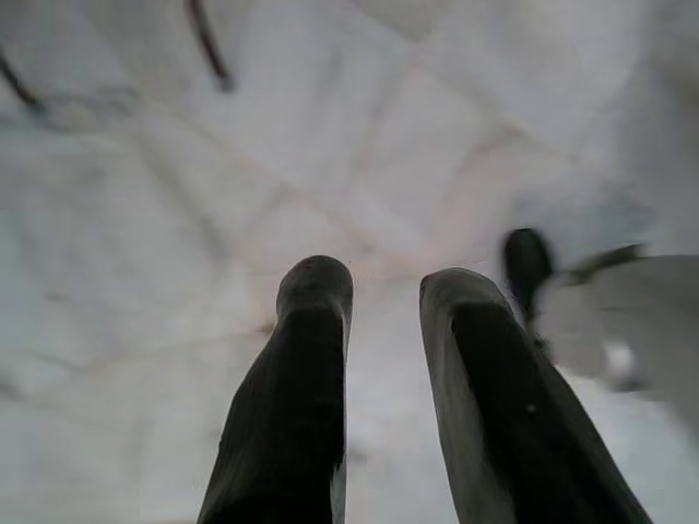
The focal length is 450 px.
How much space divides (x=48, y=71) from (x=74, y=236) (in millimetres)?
328

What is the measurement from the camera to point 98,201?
33.09 inches

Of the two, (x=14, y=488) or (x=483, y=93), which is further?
(x=14, y=488)

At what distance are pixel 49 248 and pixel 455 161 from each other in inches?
31.24

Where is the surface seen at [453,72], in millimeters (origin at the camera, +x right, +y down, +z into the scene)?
(144, -274, 639)

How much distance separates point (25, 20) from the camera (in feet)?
2.847

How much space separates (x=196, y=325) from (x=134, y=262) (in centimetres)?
17.3

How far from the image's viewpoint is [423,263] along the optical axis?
26.18 inches

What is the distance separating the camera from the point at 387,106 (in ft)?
2.180

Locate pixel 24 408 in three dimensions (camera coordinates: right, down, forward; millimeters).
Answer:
(-675, 301, 899)

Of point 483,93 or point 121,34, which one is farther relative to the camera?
point 121,34

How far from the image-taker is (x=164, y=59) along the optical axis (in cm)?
80.2

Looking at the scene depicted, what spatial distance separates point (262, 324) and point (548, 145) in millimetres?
521

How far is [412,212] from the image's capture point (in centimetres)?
66.3

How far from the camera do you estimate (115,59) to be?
2.709ft

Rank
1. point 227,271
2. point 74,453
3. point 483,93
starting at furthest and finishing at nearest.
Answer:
1. point 74,453
2. point 227,271
3. point 483,93

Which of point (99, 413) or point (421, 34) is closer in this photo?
point (421, 34)

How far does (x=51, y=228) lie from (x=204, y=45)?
485 millimetres

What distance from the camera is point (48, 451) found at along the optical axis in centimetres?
88.7

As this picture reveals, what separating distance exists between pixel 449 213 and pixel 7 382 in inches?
37.39

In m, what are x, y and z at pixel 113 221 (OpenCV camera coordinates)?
(-0.457, -0.077, 0.834)

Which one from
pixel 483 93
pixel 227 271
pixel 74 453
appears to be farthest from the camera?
pixel 74 453

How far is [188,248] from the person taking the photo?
2.601 feet
